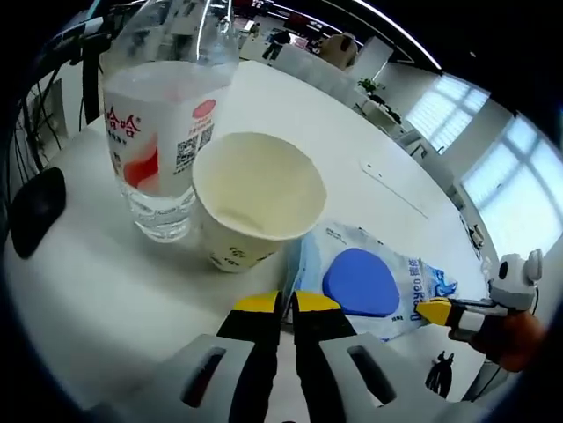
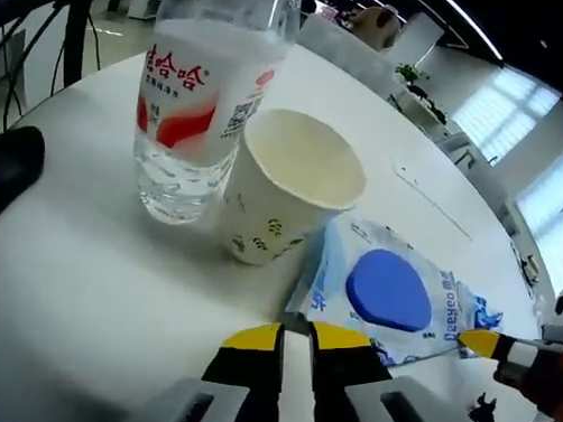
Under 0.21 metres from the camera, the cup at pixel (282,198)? yep
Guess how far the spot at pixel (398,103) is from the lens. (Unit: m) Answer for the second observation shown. 3.378 metres
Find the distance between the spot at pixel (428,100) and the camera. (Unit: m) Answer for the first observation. 2.543 metres
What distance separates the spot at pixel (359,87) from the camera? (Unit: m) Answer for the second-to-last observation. 2.691 metres
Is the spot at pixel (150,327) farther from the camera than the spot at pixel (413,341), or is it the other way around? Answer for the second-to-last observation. the spot at pixel (413,341)
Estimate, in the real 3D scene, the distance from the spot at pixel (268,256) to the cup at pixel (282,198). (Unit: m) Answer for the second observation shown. 0.057 metres
